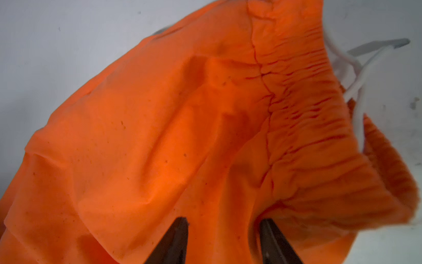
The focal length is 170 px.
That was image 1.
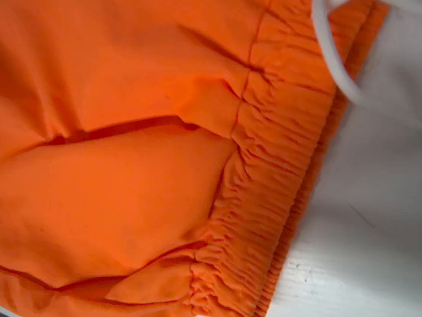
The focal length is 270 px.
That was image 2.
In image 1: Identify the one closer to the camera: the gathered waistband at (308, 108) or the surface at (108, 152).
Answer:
The gathered waistband at (308, 108)
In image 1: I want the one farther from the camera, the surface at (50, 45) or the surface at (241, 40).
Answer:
The surface at (50, 45)
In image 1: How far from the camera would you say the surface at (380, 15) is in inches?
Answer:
4.7 inches
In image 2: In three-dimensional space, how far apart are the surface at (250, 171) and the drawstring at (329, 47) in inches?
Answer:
2.5 inches
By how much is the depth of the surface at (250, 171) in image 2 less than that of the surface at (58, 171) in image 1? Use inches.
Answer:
3.9 inches
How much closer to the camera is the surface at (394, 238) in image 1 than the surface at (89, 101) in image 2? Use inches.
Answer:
2.2 inches
